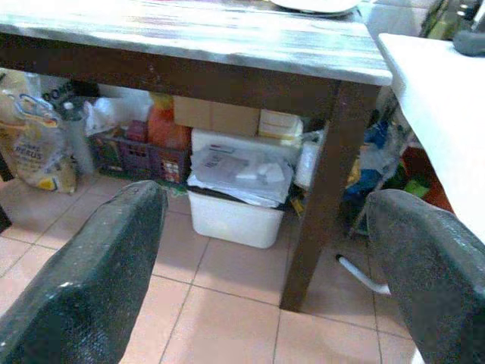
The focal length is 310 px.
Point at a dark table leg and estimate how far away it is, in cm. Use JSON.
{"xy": [354, 105], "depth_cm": 47.8}
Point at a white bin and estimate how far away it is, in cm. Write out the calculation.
Pixel: (223, 219)
Opposite edges: (191, 212), (277, 230)
Size in pixels = √((277 − 191)² + (230 − 212)²) = 88 px
Physical size ≈ 28.2 cm
Depth = focal length × physical size ÷ size in pixels = 310 × 28.2 ÷ 88 = 99.3 cm
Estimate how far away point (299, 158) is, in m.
0.981
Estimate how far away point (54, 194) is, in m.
1.175
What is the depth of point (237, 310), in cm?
87.1
